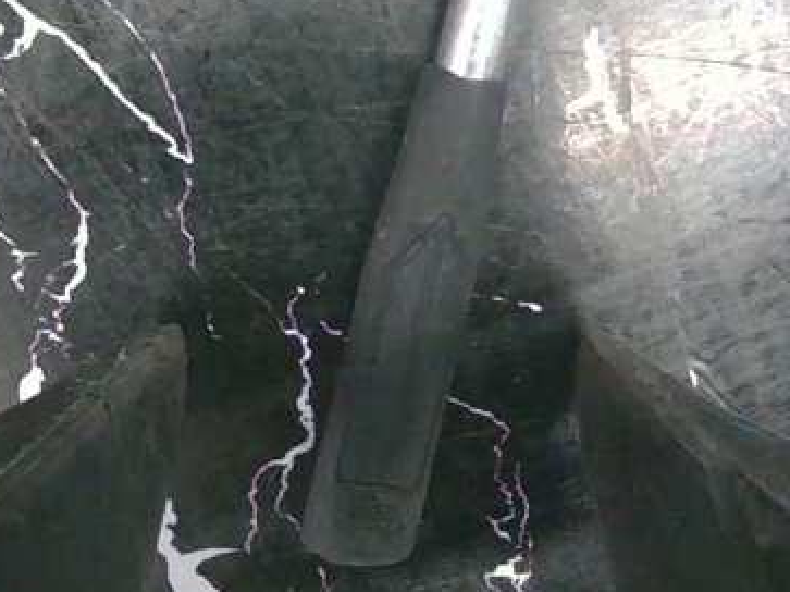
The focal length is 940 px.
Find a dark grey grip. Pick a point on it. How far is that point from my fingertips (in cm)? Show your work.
Where the fingertips would meet: pixel (374, 352), depth ≈ 14.9 cm
Dark grey grip: pixel (410, 318), depth ≈ 13.7 cm
Forward = object depth - fingertip depth = 13.7 - 14.9 = -1.2 cm
Right of the fingertips ≈ 0.5 cm
Down from the fingertips ≈ -0.6 cm
Straight-line distance = √(forward² + right² + down²) = √((-1.2)² + 0.5² + (-0.6)²) = 1.4 cm
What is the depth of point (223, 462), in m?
0.16
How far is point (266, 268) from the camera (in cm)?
14.8
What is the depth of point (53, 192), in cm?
14.3
